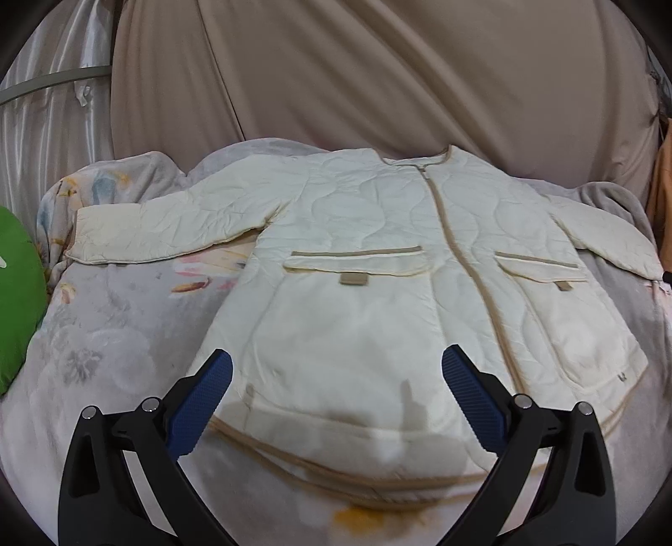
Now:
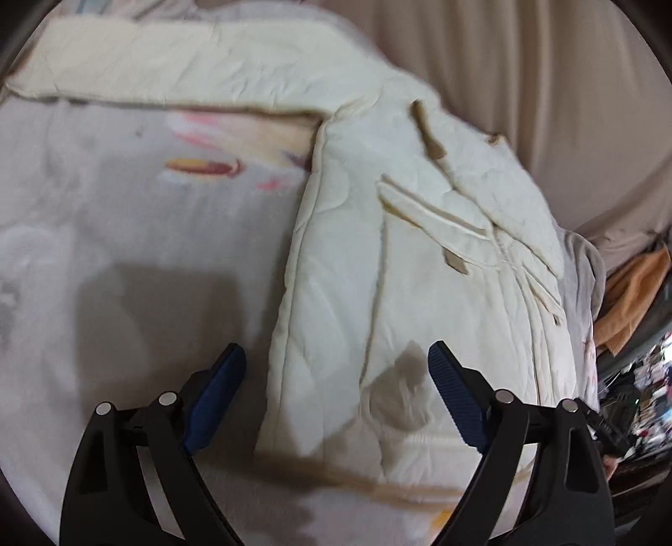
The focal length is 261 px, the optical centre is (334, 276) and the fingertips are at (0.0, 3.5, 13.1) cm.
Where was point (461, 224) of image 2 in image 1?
[383, 252]
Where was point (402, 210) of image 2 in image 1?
[300, 266]
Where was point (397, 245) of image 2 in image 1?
[284, 291]
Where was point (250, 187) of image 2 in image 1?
[213, 290]
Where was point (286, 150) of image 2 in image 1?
[238, 261]
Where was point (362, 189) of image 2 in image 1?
[268, 268]
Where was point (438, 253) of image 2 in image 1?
[332, 279]
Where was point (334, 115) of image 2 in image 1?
[266, 224]
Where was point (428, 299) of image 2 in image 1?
[302, 315]
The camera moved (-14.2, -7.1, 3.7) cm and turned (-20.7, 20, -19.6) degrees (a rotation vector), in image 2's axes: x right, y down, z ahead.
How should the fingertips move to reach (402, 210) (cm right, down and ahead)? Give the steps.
In image 1: (300, 266)
Lens distortion: small
With the camera's turn undone = (300, 266) rotated by (20.7, -20, 19.6) degrees = (216, 127)
Disparity in x = 216 - 402 = -186 px
Pixels from centre = 216 - 334 = -118 px
Depth = (focal length × move right - pixels from centre × move ahead) / disparity = (261 × (-14.2) - (-118) × 3.7) / (-186) = (-3706.2 - (-436.6)) / (-186) = -3269.6 / (-186) = 17.6 cm
Right of the camera ≈ 4.8 cm
Down from the camera ≈ -4.7 cm
Offset = (right, down, depth) - fingertips = (4.8, -4.7, 17.6) - (0.0, 3.5, 13.1) = (4.8, -8.2, 4.5) cm
Is that point where the fingertips would close? no
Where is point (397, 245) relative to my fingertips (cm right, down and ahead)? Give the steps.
In image 1: (284, 291)
Lens distortion: small
With the camera's turn undone = (284, 291) rotated by (20.7, -20, 19.6) degrees = (188, 150)
Disparity in x = 188 - 397 = -209 px
Pixels from centre = 188 - 334 = -146 px
Depth = (focal length × move right - pixels from centre × move ahead) / disparity = (261 × (-14.2) - (-146) × 3.7) / (-209) = (-3706.2 - (-540.2)) / (-209) = -3166 / (-209) = 15.1 cm
Right of the camera = (x - centre x) × depth / focal length = (397 - 334) × 15.1 / 261 = 3.6 cm
Down from the camera = (y - centre y) × depth / focal length = (245 - 276) × 15.1 / 261 = -1.8 cm
Offset = (right, down, depth) - fingertips = (3.6, -1.8, 15.1) - (0.0, 3.5, 13.1) = (3.6, -5.3, 2.0) cm
Is that point where the fingertips would close? no
